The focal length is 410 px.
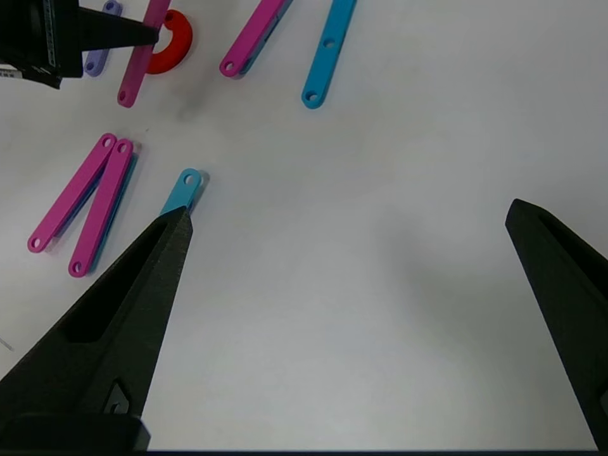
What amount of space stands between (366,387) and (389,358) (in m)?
0.024

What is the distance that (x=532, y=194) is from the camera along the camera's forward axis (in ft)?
0.894

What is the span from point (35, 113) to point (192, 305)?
29.3 centimetres

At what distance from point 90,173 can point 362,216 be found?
0.255 metres

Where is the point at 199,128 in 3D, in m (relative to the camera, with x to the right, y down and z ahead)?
(-0.093, -0.088, 0.373)

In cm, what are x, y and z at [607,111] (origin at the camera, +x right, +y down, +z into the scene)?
(20.6, -7.9, 27.2)

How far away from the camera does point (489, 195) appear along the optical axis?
281 mm

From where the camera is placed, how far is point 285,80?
35.8 centimetres

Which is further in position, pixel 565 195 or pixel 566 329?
pixel 565 195

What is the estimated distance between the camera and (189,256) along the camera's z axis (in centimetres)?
34.1

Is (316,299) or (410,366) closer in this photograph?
(410,366)

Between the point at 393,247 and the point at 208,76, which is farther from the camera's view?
the point at 208,76

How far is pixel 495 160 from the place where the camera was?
28.6 cm

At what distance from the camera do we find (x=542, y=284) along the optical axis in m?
0.108

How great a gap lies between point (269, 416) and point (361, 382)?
0.069 m

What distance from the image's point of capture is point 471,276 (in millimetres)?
270

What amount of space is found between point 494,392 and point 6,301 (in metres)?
0.421

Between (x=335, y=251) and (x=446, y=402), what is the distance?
124 mm

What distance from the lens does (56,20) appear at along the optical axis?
26.1 centimetres

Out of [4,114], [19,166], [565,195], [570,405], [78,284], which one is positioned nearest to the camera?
[570,405]

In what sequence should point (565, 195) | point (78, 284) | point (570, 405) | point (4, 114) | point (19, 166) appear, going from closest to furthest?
point (570, 405), point (565, 195), point (78, 284), point (19, 166), point (4, 114)

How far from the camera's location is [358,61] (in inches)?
13.42

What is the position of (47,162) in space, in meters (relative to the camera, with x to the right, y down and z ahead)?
(-0.256, -0.066, 0.420)
